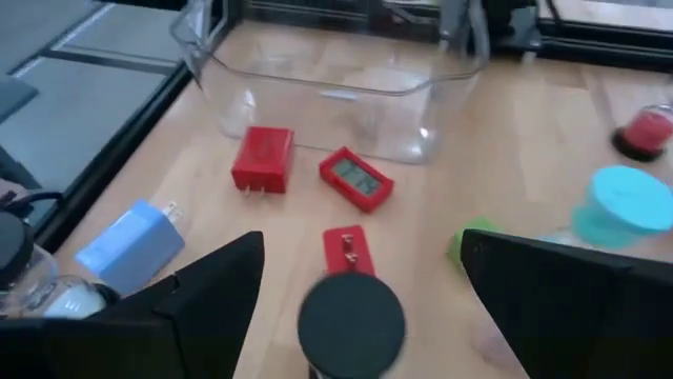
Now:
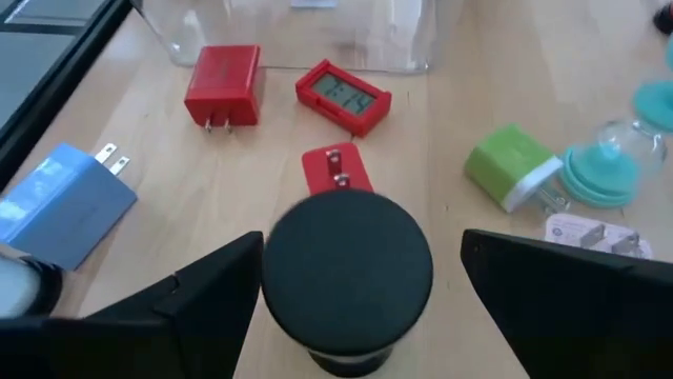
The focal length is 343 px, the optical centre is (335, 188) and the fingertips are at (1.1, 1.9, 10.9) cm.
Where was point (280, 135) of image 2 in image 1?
[303, 204]
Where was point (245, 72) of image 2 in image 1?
[280, 151]
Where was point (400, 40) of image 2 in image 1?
[405, 135]
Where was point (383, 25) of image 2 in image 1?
[393, 121]
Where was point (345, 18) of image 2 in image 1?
[363, 110]
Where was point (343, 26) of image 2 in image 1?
[360, 117]
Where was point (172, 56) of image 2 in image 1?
[222, 127]
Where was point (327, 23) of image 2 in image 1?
[348, 113]
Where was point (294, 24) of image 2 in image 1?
[322, 111]
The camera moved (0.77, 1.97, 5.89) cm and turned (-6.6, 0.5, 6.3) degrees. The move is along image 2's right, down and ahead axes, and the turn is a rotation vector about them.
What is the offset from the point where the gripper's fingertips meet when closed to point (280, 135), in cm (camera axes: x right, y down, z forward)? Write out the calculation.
Same point in image 1: (303, 204)
Lens distortion: small
With the camera's turn undone = (303, 204) rotated by (6.6, -0.5, -6.3) degrees = (300, 168)
Parallax in y = 168 - 135 = 33 px
Pixels from centre = 168 - 188 = -20 px
Depth = (focal length * move down - pixels from centre * move ahead) / parallax = (343 * 1.97 - (-20) * 5.89) / 33 = (675.71 - (-117.8)) / 33 = 793.51 / 33 = 24.0 cm
Right of the camera = (x - centre x) * depth / focal length = (280 - 335) * 24.0 / 343 = -3.8 cm
Down from the camera = (y - centre y) * depth / focal length = (135 - 188) * 24.0 / 343 = -3.7 cm
Offset = (right, down, depth) - fingertips = (-3.8, -3.7, 24.0) - (1.1, 1.9, 10.9) = (-4.9, -5.6, 13.1) cm
If I closed now, would that point be between the fingertips? no
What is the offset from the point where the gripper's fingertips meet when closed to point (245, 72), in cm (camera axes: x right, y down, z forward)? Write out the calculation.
Same point in image 1: (280, 151)
Lens distortion: small
With the camera's turn undone = (280, 151) rotated by (6.6, -0.5, -6.3) degrees = (270, 117)
Parallax in y = 117 - 72 = 45 px
Pixels from centre = 117 - 188 = -71 px
Depth = (focal length * move down - pixels from centre * move ahead) / parallax = (343 * 1.97 - (-71) * 5.89) / 45 = (675.71 - (-418.19)) / 45 = 1093.9 / 45 = 24.3 cm
Right of the camera = (x - centre x) * depth / focal length = (245 - 335) * 24.3 / 343 = -6.4 cm
Down from the camera = (y - centre y) * depth / focal length = (72 - 188) * 24.3 / 343 = -8.2 cm
Offset = (right, down, depth) - fingertips = (-6.4, -8.2, 24.3) - (1.1, 1.9, 10.9) = (-7.5, -10.1, 13.4) cm
If I closed now, would that point be between the fingertips? no
